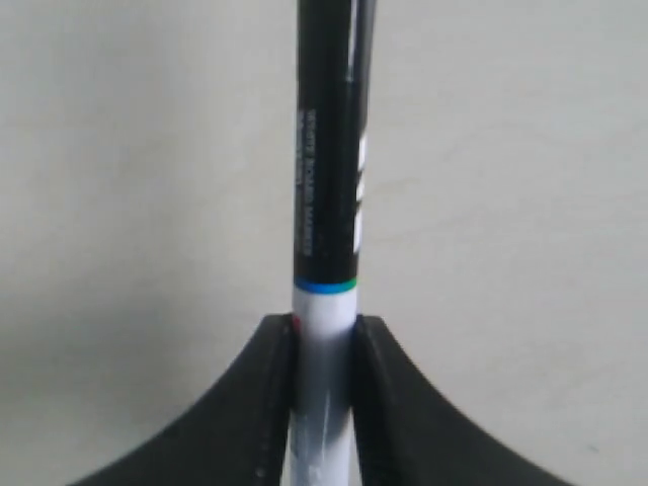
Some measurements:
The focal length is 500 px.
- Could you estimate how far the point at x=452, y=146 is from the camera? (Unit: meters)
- 0.133 m
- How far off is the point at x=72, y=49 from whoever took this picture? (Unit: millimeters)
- 140 mm
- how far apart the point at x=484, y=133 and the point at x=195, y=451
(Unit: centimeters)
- 10.3 cm
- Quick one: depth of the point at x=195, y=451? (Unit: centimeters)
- 6.5 cm
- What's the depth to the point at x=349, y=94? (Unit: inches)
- 3.5 in
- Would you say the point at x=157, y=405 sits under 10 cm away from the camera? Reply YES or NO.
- NO
